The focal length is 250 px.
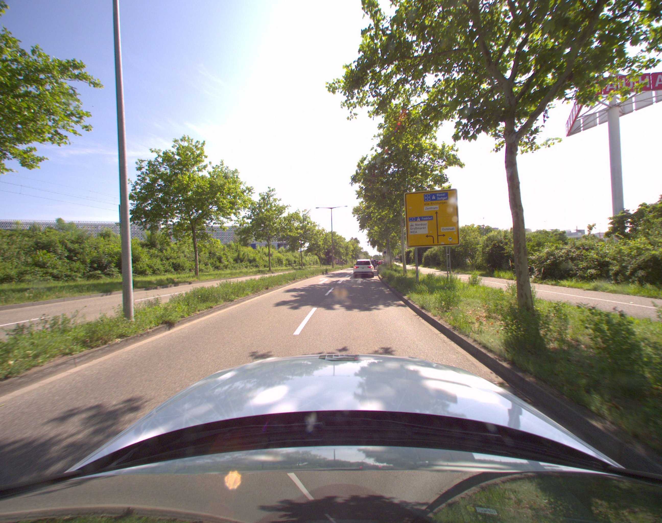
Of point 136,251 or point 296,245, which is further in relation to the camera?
point 296,245

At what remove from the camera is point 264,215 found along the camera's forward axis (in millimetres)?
33664

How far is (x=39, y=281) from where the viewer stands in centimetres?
2133

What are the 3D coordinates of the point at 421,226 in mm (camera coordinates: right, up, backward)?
(4859, 1859, -13967)

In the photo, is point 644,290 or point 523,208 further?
point 644,290

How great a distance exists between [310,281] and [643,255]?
658 inches

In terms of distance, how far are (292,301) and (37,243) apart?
108 feet

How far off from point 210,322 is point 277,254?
225 feet

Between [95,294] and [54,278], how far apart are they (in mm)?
17348

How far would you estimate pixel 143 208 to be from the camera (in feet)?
62.3

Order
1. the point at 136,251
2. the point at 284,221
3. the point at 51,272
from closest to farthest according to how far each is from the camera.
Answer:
the point at 51,272, the point at 136,251, the point at 284,221

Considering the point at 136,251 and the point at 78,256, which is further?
the point at 136,251

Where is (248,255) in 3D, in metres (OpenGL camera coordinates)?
(-20.42, 1.05, -57.79)

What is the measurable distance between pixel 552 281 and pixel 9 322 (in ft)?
68.2

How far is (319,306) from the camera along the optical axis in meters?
8.59

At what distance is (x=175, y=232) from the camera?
80.1 feet

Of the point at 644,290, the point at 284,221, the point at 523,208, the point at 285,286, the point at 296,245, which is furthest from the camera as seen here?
the point at 296,245

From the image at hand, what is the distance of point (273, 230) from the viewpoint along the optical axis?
114 feet

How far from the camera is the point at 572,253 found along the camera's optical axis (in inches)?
508

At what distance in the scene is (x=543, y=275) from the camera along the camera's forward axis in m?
14.1

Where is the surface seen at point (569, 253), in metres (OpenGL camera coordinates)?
(12.18, 0.34, -12.88)

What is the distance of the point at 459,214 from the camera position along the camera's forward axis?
14.0 meters

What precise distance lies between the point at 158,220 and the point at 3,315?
13.7 m
